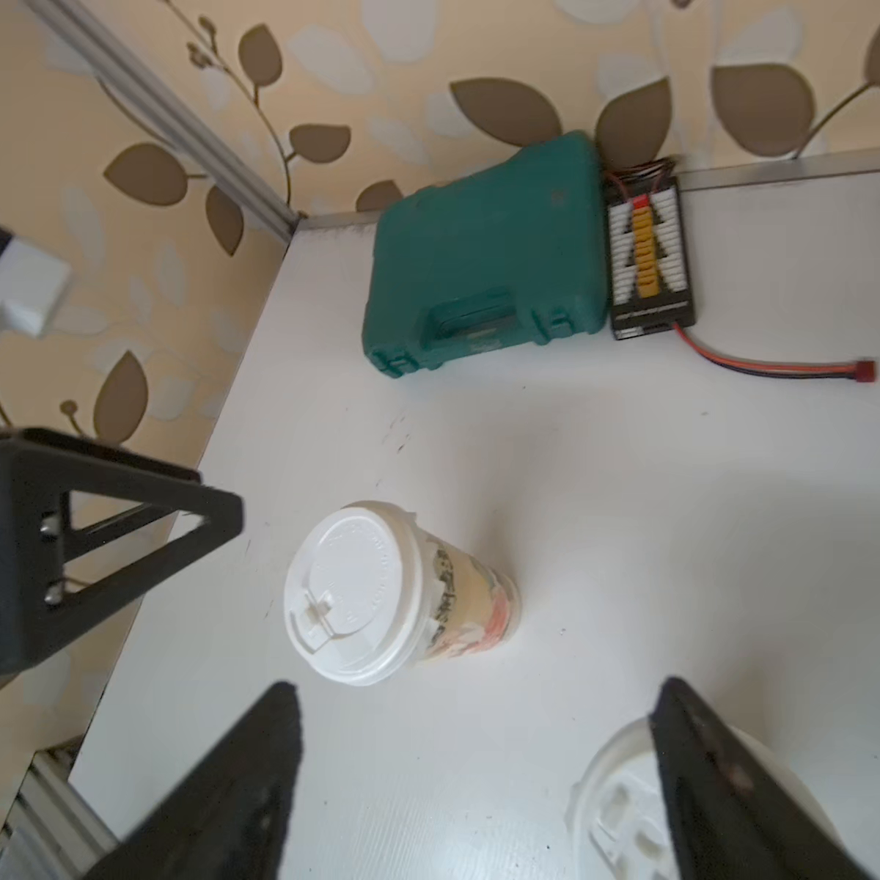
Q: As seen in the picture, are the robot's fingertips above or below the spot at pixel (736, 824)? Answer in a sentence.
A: In the picture, the robot's fingertips are above the spot at pixel (736, 824).
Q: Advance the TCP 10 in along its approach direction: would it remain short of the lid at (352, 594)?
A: no
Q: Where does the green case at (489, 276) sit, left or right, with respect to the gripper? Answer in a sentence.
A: Measured against the claw, the green case at (489, 276) lies right.
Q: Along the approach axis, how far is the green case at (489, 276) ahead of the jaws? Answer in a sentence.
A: Ignoring sideways offset, the green case at (489, 276) is ahead of the fingertips along the gripper's axis by 41.3 cm.
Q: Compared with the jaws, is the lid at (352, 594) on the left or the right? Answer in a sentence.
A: The lid at (352, 594) is positioned to the gripper's left.
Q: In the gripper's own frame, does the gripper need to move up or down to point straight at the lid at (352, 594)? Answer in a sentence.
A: In the end effector's frame, pointing straight at the lid at (352, 594) requires the gripper to move down.
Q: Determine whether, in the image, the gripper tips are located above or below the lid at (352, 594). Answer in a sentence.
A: In the image, the gripper tips are below the lid at (352, 594).
